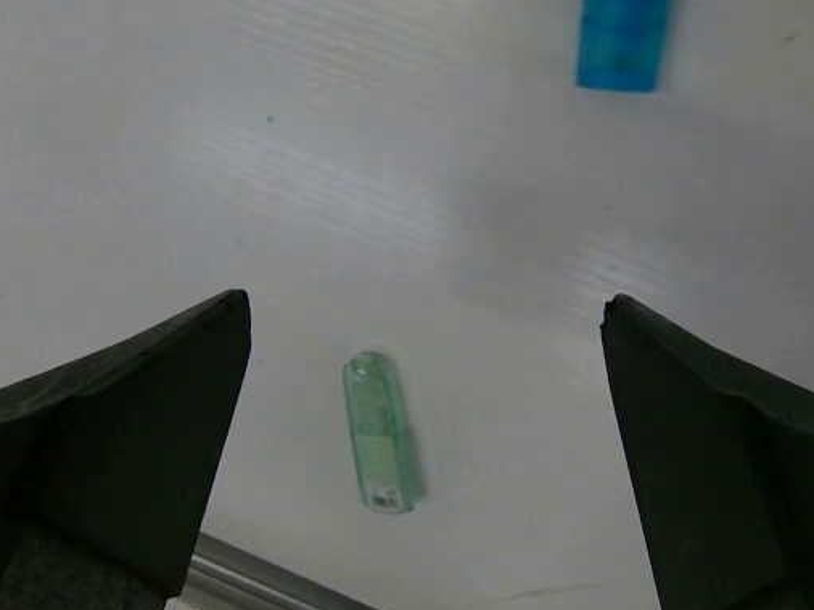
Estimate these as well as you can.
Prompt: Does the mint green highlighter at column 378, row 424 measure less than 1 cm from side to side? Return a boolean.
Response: False

